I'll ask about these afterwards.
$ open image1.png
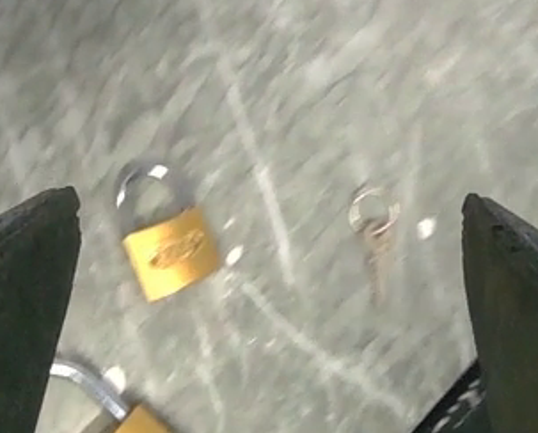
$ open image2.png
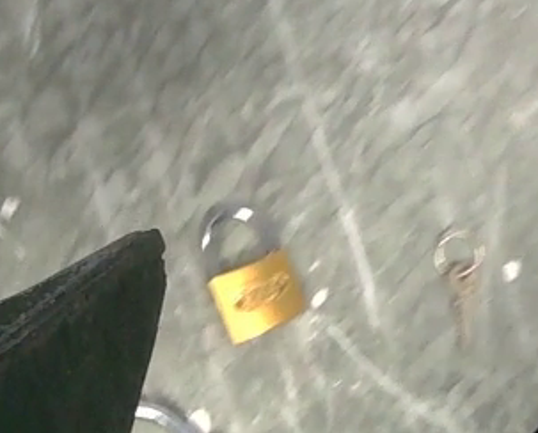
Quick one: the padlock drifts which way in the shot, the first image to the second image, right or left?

right

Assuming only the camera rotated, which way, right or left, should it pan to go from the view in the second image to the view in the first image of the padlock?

right

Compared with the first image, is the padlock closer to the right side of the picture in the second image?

yes

